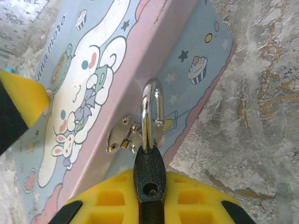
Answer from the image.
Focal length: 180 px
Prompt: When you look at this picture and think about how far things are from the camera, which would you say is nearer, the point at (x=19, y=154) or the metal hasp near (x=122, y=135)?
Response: The metal hasp near (x=122, y=135)

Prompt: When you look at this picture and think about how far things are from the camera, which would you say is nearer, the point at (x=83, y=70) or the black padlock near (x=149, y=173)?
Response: The black padlock near (x=149, y=173)

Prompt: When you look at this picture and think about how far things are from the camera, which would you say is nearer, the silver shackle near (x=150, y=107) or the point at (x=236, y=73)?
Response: The silver shackle near (x=150, y=107)

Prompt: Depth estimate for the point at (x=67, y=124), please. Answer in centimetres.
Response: 10.7 cm

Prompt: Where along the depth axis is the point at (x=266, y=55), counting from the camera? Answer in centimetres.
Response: 11.3 cm

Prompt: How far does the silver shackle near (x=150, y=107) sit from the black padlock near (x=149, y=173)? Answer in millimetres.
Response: 28 mm

